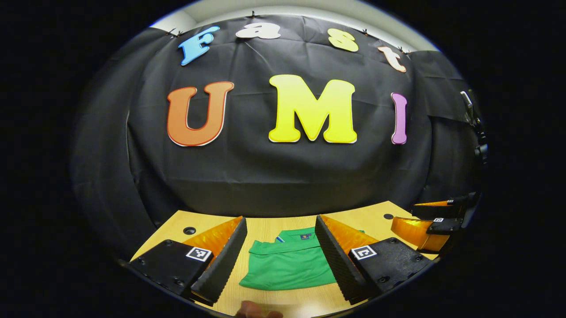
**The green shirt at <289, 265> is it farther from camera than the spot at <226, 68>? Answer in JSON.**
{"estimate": false}

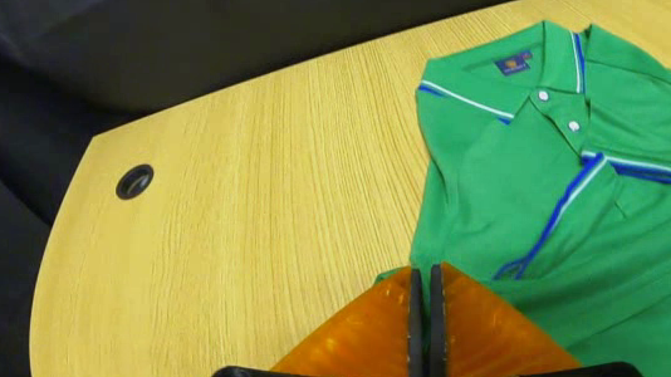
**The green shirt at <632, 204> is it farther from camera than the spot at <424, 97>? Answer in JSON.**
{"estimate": false}

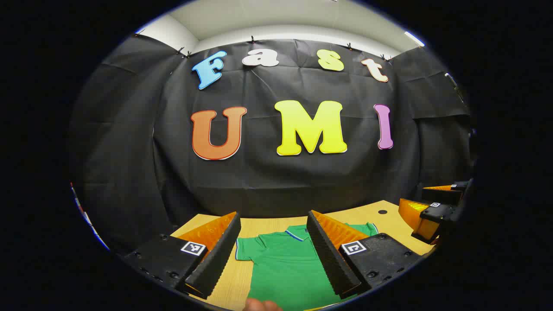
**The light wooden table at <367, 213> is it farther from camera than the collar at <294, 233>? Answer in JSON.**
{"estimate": true}

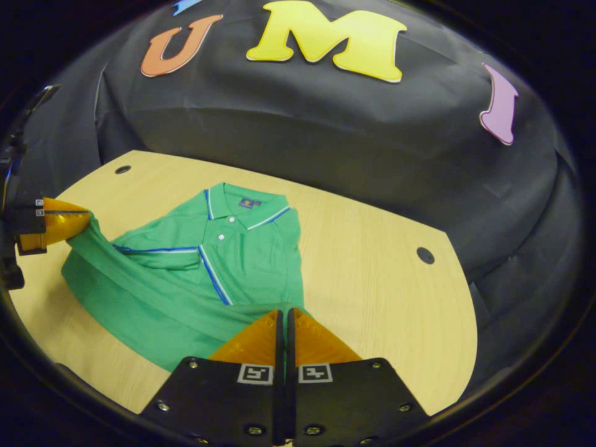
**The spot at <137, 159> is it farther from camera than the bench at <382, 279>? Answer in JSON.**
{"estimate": true}

